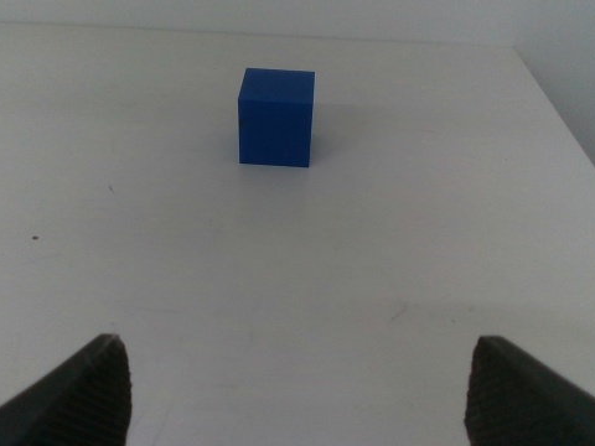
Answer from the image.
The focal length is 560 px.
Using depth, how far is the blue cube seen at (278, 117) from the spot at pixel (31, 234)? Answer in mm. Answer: Around 176 millimeters, point to point.
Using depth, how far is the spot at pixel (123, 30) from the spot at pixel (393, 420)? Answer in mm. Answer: Around 523 millimeters, point to point.
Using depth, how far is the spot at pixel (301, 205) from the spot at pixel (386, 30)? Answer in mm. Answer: Around 331 millimeters, point to point.
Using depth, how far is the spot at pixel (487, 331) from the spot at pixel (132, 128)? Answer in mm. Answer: Around 307 millimeters, point to point.
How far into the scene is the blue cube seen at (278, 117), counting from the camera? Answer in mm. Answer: Maybe 384 millimeters.
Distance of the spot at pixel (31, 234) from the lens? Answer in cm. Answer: Estimated at 34 centimeters.
